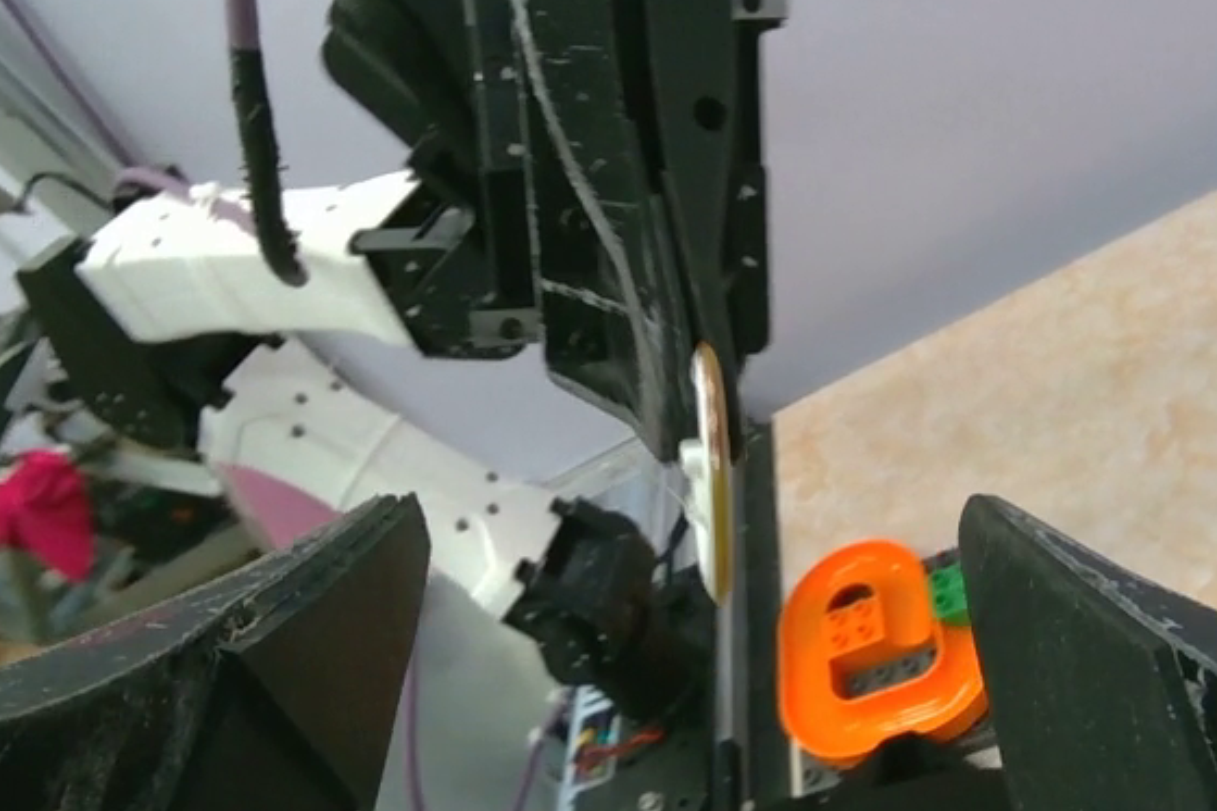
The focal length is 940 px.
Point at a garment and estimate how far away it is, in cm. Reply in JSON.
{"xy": [35, 503], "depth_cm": 242.7}
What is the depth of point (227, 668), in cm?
8.7
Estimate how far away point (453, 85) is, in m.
0.305
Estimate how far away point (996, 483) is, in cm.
59.0
